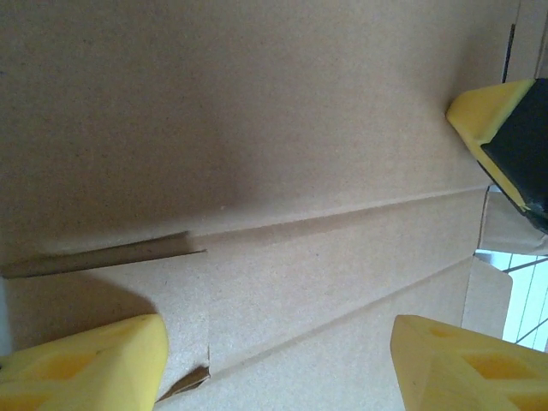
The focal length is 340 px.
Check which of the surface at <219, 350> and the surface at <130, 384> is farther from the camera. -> The surface at <219, 350>
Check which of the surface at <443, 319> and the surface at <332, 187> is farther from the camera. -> The surface at <443, 319>
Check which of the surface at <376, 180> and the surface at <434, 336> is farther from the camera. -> The surface at <376, 180>
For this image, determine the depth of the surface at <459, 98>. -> 0.18 metres
